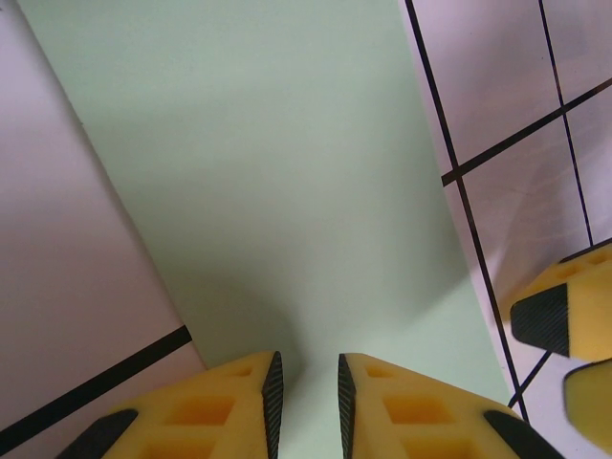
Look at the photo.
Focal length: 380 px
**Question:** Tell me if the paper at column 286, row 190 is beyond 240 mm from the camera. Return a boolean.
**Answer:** False

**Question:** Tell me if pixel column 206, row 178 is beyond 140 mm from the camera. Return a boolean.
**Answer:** False

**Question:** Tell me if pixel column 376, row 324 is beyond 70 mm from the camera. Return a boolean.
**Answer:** True

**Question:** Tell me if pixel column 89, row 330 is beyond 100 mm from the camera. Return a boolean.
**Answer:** False

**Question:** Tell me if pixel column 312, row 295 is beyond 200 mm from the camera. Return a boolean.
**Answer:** False

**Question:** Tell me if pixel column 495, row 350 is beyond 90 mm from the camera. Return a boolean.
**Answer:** True

